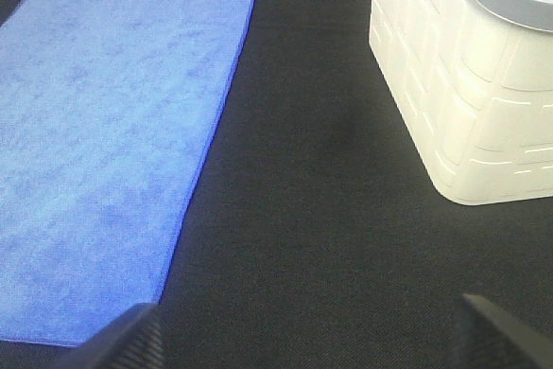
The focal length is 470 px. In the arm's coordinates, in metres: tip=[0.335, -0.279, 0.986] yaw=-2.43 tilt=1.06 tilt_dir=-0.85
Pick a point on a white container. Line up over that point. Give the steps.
White container: pixel (496, 80)
Where the gripper would land: below the picture
Gap right in the picture: about 0.133 m
Gap up in the picture: about 0.218 m
Picture right, in the arm's axes = (cos(yaw), sin(yaw)) = (cos(-2.43), sin(-2.43)) = (-0.757, -0.653)
Picture up, in the arm's axes = (-sin(yaw), cos(yaw)) = (0.653, -0.757)
Move = gap right * picture right + gap up * picture up = 0.133 * (-0.757, -0.653) + 0.218 * (0.653, -0.757) = (0.042, -0.252) m
Target = tip + move = (0.335, -0.279) + (0.042, -0.252) = (0.377, -0.531) m
Length of the move = sqrt(0.042^2 + (-0.252)^2) = 0.255 m
Lined up to begin with (within 0.02 m)? 0.255 >= 0.02, so no
